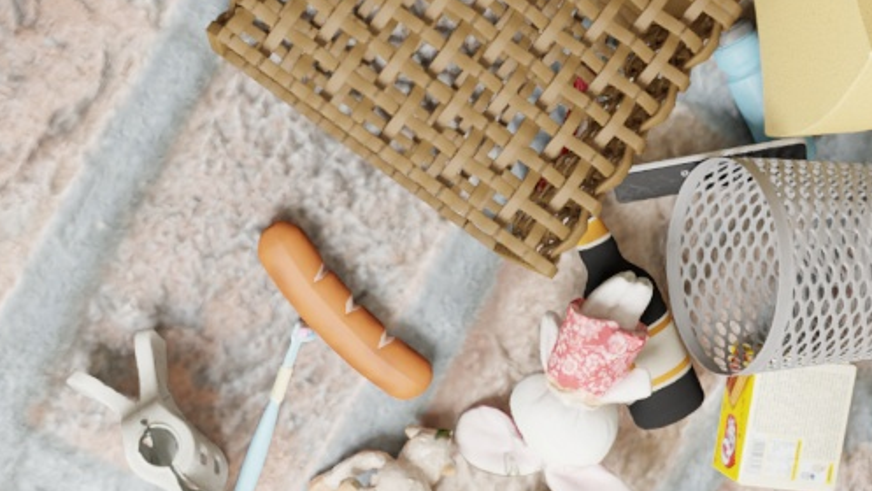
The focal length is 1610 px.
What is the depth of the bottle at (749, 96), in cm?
122.6
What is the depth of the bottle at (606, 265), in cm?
120.9
